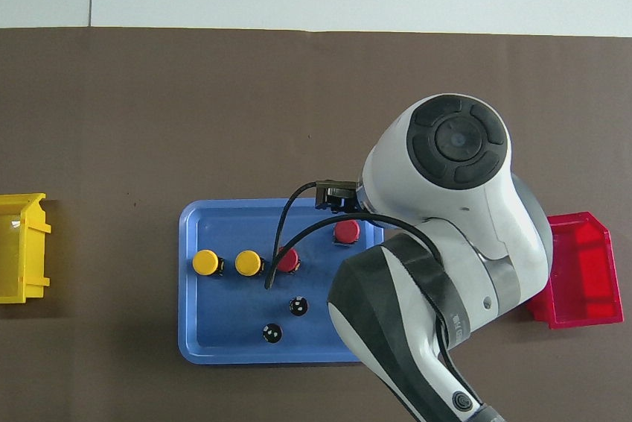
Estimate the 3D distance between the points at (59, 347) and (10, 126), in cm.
39.1
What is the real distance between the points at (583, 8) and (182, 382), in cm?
95.5
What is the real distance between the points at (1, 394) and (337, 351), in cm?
54.5
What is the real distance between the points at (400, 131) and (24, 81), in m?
0.794
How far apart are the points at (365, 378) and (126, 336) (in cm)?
39.9
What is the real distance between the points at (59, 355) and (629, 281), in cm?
94.6
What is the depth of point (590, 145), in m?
0.877
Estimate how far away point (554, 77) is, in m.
0.887
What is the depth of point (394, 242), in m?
0.391
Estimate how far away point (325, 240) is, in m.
0.852
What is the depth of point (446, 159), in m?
0.333
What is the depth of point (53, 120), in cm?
88.1
